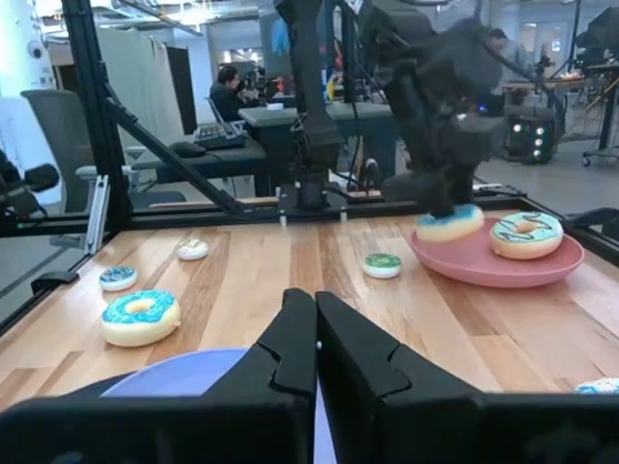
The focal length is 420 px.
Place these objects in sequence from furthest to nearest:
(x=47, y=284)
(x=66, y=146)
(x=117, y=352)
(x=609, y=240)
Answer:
(x=66, y=146), (x=609, y=240), (x=47, y=284), (x=117, y=352)

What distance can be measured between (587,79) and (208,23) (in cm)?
333.4

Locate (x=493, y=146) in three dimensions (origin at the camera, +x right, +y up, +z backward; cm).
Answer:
(20.2, 9.5, -48.4)

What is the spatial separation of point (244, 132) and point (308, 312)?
1.185 m

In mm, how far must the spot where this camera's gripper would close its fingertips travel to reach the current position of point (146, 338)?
342

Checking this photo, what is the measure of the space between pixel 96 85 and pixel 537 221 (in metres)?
0.688

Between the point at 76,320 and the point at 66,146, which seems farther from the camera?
the point at 66,146

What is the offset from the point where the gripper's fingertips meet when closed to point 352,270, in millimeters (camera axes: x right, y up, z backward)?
(54, -31, -445)

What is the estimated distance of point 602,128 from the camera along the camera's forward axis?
3.956 metres

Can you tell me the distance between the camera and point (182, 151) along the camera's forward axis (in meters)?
1.102

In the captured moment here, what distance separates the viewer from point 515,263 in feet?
1.775

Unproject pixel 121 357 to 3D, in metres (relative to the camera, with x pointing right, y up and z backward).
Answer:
(-0.180, -0.121, -0.388)

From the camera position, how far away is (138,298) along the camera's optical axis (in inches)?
17.30

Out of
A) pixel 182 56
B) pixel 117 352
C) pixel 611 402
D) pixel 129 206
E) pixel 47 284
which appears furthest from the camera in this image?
pixel 182 56

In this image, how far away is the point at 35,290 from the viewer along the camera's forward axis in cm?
52.8

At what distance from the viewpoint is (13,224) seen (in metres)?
0.728

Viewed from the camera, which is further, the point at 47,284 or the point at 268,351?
the point at 47,284

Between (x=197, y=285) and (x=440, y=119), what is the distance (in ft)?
1.167

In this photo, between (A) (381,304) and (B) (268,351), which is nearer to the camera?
(B) (268,351)

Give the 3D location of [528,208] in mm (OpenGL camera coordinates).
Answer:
(380, 42, -766)

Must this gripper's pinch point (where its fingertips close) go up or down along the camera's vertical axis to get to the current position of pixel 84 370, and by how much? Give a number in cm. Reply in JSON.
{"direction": "down", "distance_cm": 10.9}

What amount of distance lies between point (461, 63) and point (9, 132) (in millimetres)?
2559

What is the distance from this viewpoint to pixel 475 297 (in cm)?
47.8

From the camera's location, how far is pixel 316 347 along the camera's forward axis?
0.077 meters

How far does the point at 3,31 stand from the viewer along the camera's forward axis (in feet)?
7.163

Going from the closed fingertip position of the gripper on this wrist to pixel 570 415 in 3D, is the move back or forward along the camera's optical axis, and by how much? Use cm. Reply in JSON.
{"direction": "back", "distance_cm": 7.2}

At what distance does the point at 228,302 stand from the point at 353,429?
43.0 cm
